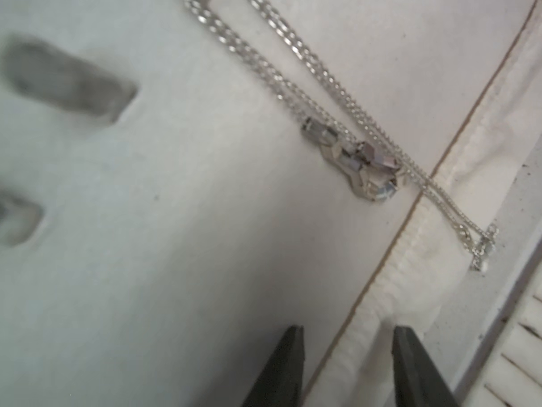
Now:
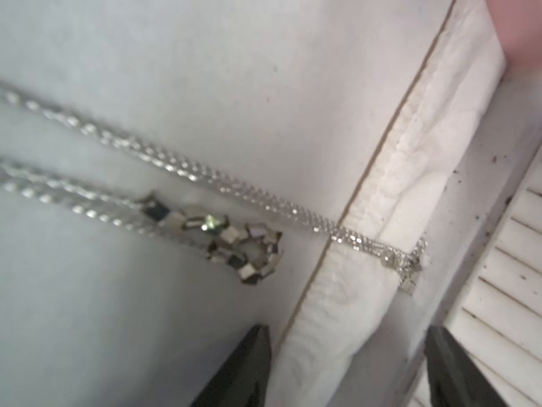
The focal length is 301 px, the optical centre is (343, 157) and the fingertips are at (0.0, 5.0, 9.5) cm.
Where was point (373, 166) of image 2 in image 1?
[461, 134]
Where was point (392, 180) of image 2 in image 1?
[474, 150]
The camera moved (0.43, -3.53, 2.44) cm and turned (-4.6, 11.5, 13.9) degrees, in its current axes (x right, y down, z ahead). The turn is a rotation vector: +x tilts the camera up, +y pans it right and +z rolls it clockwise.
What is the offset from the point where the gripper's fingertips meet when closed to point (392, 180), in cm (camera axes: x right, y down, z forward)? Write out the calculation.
Same point in image 1: (474, 150)
Lens distortion: small
Without the rotation = (474, 150) rotated by (4.6, -11.5, -13.9) degrees = (400, 104)
Parallax in y = 104 - 180 = -76 px
Pixels from centre = 104 - 157 = -53 px
Depth = (focal length × move down - pixels from centre × move ahead) / parallax = (301 × (-3.53) - (-53) × 2.44) / (-76) = (-1062.53 - (-129.32)) / (-76) = -933.21 / (-76) = 12.3 cm
Right of the camera = (x - centre x) × depth / focal length = (392 - 343) × 12.3 / 301 = 2.0 cm
Down from the camera = (y - centre y) × depth / focal length = (180 - 157) × 12.3 / 301 = 0.9 cm
Offset = (right, down, depth) - fingertips = (2.0, 0.9, 12.3) - (0.0, 5.0, 9.5) = (2.0, -4.1, 2.8) cm
Between the fingers? no
